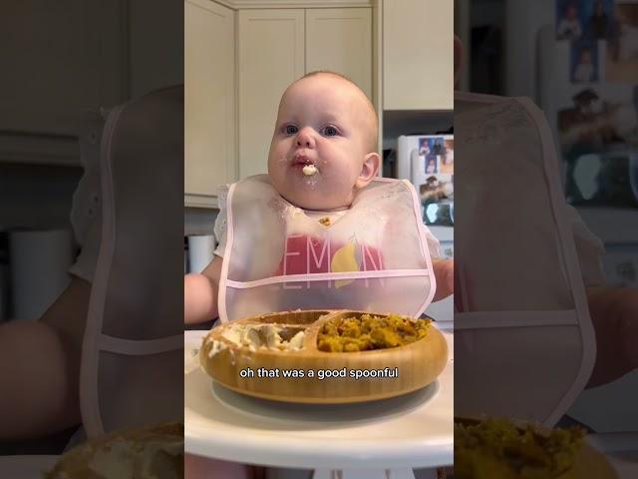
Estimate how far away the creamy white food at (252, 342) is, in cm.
40.6
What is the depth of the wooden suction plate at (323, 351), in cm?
36.6
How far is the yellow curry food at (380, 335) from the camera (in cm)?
40.1
